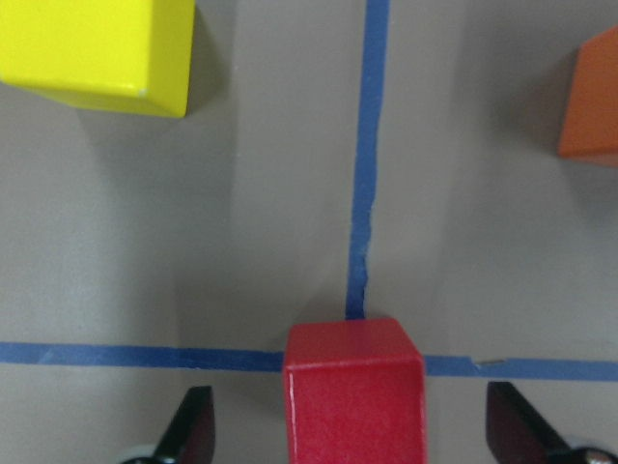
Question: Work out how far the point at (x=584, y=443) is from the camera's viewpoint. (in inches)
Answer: 8.7

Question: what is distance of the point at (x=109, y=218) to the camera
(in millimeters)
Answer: 198

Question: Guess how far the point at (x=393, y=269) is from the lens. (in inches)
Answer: 8.0

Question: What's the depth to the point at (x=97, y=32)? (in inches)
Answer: 5.6

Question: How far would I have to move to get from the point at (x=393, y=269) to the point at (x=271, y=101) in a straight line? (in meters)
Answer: 0.090

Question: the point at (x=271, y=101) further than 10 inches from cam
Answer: no

